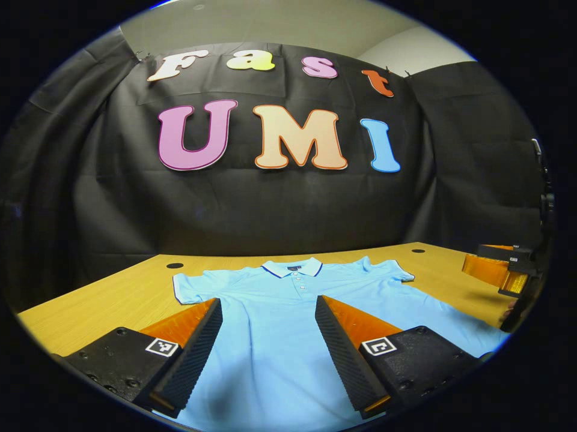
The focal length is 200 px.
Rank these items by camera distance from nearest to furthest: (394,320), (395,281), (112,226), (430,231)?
(394,320) → (395,281) → (112,226) → (430,231)

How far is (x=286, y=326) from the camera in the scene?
215 mm

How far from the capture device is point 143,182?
533 millimetres

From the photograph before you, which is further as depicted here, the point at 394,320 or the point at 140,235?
the point at 140,235

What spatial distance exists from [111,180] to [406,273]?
100.7 centimetres

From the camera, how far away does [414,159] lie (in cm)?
70.7

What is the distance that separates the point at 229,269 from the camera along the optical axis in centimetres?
46.7

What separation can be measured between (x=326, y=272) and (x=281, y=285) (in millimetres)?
123

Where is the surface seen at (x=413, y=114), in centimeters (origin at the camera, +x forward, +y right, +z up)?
(72.8, 68.7, 61.4)

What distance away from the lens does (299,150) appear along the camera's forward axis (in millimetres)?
623

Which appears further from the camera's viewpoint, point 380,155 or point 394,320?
point 380,155

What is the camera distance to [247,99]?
597 millimetres

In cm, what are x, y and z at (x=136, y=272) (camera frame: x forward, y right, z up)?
(37.8, -40.9, -17.5)

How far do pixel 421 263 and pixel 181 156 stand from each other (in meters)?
0.824

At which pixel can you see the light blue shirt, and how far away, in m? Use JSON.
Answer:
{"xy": [276, 312], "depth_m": 0.254}

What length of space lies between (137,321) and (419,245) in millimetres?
852

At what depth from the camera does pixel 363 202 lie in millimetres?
665

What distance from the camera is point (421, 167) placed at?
0.710 m
